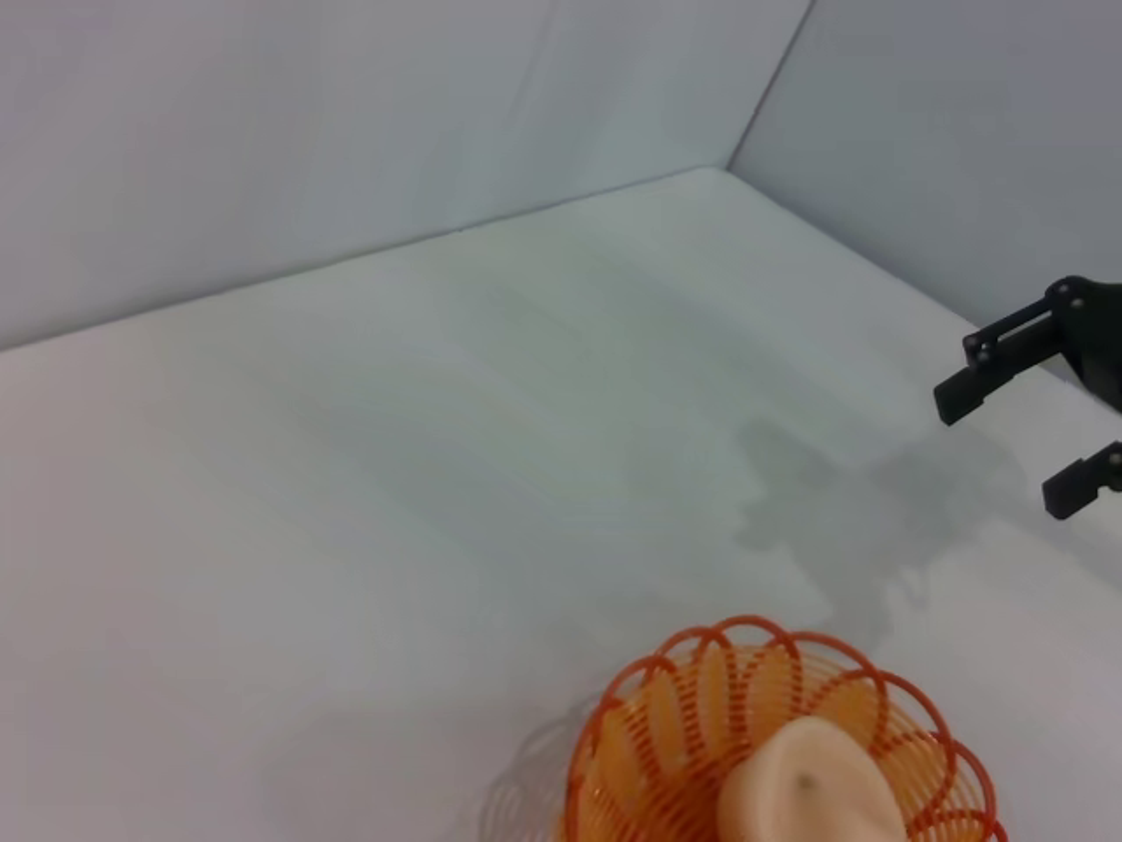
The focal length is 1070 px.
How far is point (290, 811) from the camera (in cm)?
32.8
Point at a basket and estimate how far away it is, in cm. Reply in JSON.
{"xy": [658, 739], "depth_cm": 36.7}
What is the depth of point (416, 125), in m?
0.558
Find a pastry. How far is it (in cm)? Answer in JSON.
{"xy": [805, 795], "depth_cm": 34.0}
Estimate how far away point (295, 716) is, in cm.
35.5
